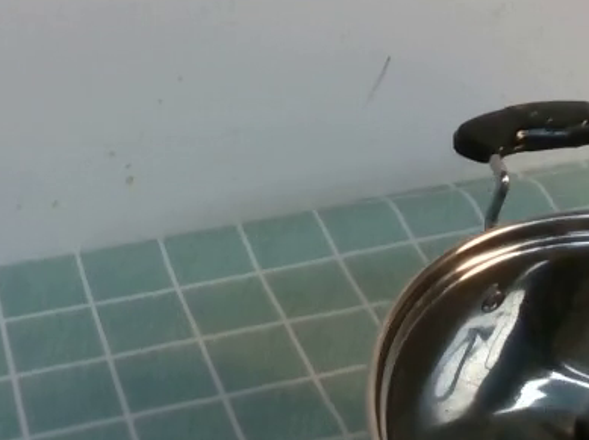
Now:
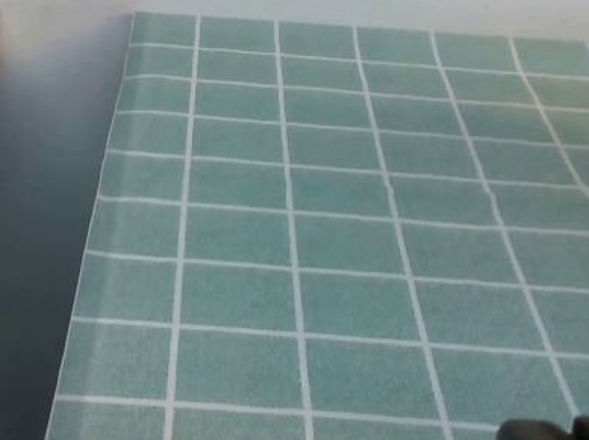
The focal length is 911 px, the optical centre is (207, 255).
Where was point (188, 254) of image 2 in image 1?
out of view
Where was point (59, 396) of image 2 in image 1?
out of view
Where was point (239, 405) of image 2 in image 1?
out of view
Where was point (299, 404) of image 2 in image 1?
out of view
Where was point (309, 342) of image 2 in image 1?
out of view
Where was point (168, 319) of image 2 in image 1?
out of view
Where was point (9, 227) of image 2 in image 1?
out of view
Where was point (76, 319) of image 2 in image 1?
out of view
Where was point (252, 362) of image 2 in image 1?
out of view
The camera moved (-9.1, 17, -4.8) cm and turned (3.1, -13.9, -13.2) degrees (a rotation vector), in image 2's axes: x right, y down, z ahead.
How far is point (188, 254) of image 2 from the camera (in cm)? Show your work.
Match in image 1: out of view, so can't triangulate
Estimated depth: about 39.3 cm
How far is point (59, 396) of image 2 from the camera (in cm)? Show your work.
Match in image 1: out of view, so can't triangulate
Estimated depth: about 31.9 cm
